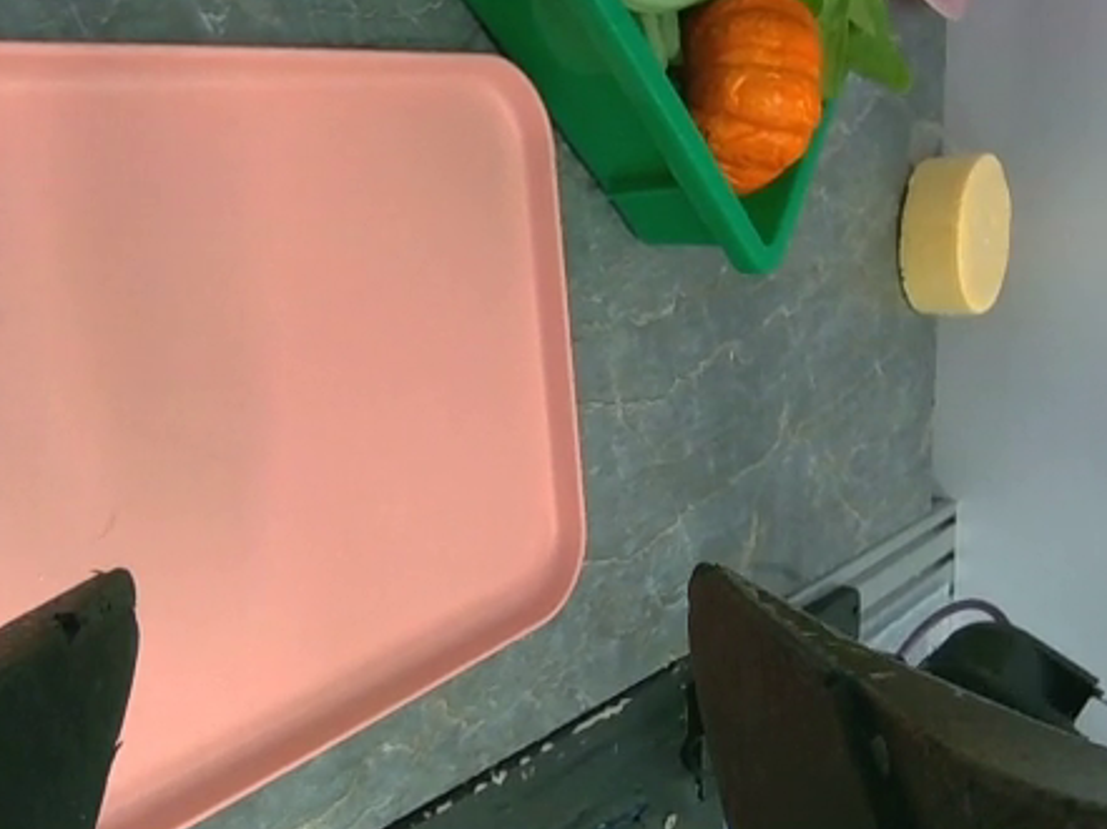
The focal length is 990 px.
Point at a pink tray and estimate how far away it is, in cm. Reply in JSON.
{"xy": [109, 307], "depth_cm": 27.2}
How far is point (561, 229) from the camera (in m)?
0.411
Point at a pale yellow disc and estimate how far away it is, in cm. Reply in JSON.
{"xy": [957, 237], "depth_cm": 63.5}
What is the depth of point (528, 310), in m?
0.396
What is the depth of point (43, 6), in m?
0.254
